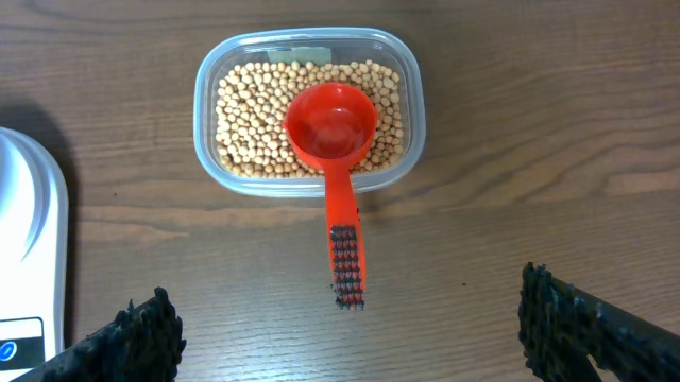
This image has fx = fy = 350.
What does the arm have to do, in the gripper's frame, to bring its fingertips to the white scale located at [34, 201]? Move the gripper 23.7 cm to the left, 4.8 cm down and 16.5 cm forward.
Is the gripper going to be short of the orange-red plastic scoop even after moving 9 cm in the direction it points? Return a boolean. true
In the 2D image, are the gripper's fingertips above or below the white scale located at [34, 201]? The gripper's fingertips appear below the white scale located at [34, 201] in the 2D image.
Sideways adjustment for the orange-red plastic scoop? 0.5 cm to the left, roughly.
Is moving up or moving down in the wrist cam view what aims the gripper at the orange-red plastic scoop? Up, in its own frame.
